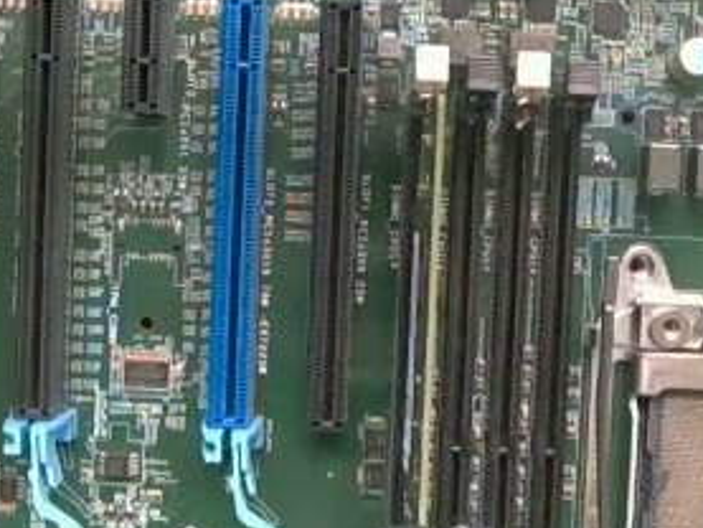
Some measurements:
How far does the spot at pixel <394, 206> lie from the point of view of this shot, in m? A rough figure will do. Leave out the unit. 0.22
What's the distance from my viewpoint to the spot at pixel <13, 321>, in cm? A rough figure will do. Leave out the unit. 22
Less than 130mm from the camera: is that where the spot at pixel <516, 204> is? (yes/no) No
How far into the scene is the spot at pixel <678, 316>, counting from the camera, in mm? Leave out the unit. 211
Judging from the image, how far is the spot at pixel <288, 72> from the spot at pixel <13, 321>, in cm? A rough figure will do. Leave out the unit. 8
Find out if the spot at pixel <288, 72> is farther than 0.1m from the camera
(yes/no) Yes
